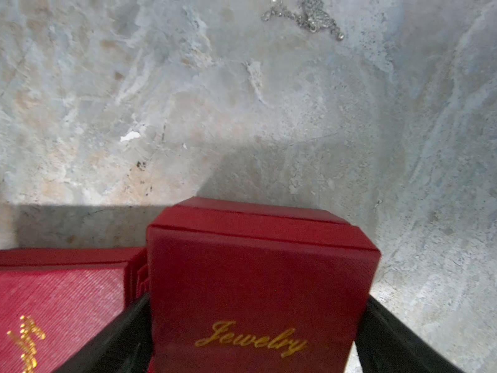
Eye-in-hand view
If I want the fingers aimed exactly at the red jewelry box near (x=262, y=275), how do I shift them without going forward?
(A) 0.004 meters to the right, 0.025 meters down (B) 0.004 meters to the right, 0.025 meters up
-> (B)
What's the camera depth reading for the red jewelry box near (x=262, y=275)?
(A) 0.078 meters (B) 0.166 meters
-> (A)
